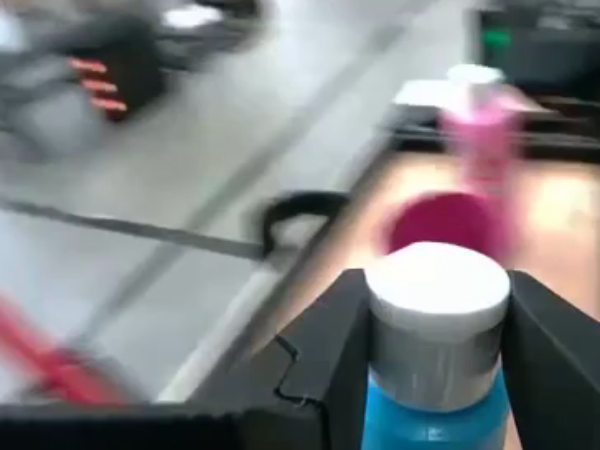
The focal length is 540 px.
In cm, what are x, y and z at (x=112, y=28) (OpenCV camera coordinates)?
(-102.7, -109.9, 314.9)

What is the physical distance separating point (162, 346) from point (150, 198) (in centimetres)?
96.9

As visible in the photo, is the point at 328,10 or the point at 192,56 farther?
the point at 328,10

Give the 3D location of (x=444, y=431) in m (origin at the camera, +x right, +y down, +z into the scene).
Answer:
(0.026, 0.037, 0.094)

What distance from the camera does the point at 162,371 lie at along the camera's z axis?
1682 mm

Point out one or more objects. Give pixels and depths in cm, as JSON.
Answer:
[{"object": "white-capped bottle", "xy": [431, 366], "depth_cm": 9.1}]

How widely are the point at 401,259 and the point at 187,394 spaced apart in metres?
0.36

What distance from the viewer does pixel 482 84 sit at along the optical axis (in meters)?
0.37

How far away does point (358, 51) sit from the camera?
334.6 cm

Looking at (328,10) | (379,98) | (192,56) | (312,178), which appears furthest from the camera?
(328,10)

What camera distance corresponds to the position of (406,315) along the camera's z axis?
8.9cm

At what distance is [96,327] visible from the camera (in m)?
1.94

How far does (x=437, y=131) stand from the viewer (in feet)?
2.03

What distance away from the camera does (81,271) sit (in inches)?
88.44

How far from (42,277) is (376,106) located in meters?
1.66

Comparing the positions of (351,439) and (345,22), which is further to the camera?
(345,22)

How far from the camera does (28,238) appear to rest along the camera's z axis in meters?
2.59

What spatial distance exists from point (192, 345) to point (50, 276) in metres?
0.87
